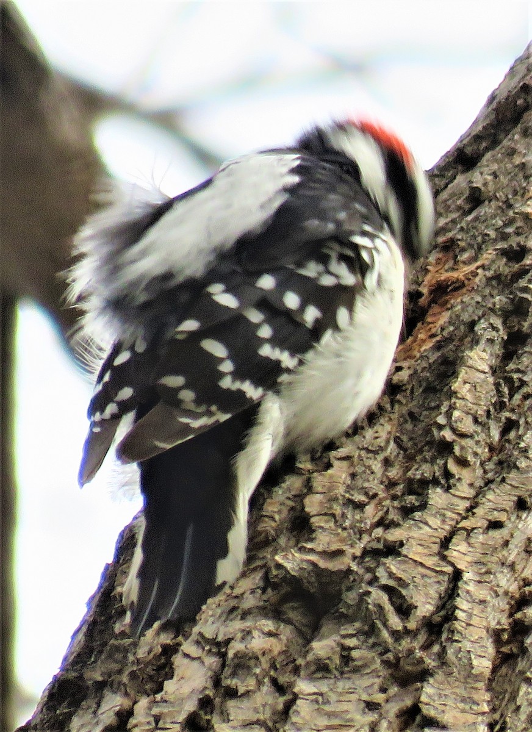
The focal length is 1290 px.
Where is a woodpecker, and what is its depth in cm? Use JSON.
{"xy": [244, 336], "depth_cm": 31.1}
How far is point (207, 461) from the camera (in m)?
0.312
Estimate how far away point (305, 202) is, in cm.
33.7
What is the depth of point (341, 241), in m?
0.331
